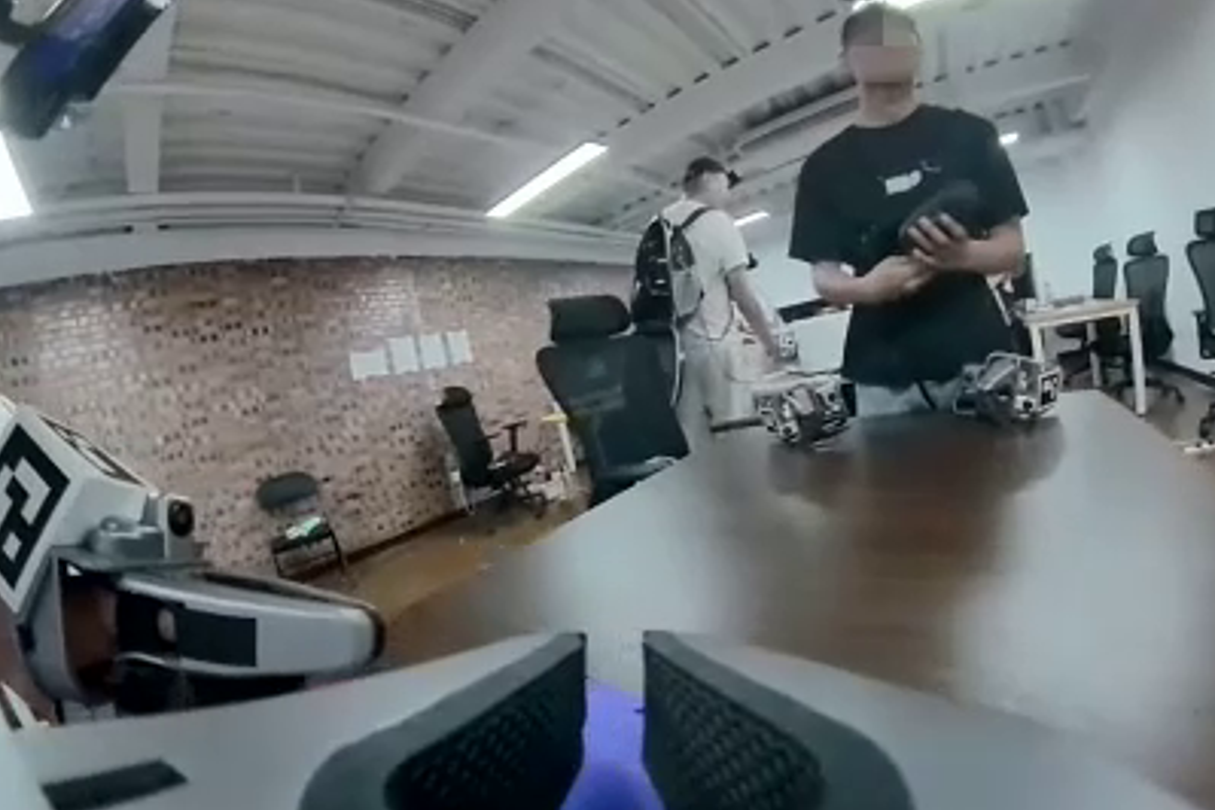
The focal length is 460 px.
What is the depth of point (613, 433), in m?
1.439
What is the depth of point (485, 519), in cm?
377.4
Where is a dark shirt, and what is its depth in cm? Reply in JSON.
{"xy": [872, 178], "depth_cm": 81.4}
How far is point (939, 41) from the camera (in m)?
2.469
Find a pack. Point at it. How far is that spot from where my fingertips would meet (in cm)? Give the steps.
Where the fingertips would meet: at (571, 625), depth: about 10.7 cm
Pack: at (668, 290), depth: about 185.4 cm
Forward = object depth - fingertip depth = 185.4 - 10.7 = 174.7 cm
Right of the fingertips: about 28.8 cm
Down from the fingertips: about -54.0 cm
Total distance = sqrt(forward^2 + right^2 + down^2) = sqrt(174.7^2 + 28.8^2 + (-54.0)^2) = 185.1 cm
